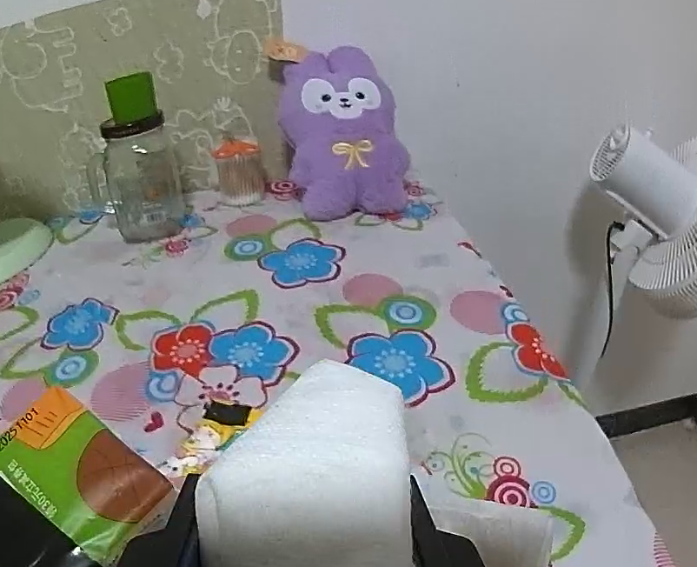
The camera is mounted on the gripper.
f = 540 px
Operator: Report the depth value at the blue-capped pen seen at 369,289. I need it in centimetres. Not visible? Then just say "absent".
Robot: absent
Operator: At which pixel can you see a green pack, and how far away, in centimetres? Not visible? Then just say "absent".
Robot: 36,500, 10.4 centimeters
Operator: Give the pixel coordinates of the white floor fan. Not visible? Then just say "absent".
Robot: 687,222
Operator: Seen from the camera, which is farther off, the spot at 423,549 or the spot at 147,82?
Robot: Farther: the spot at 147,82
